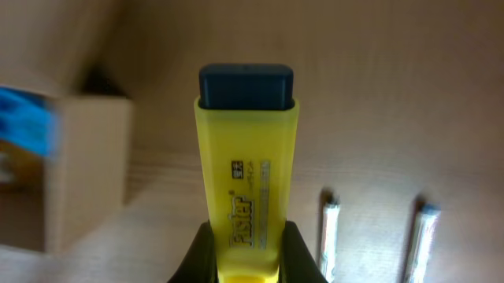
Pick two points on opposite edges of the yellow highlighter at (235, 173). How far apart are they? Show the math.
Actual size ≈ 2.5 cm
Endpoints: (203, 173), (290, 173)
Size in pixels = 290 - 203 = 87 px
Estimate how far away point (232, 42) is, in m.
0.272
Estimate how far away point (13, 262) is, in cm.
34.2
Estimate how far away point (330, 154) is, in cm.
28.1
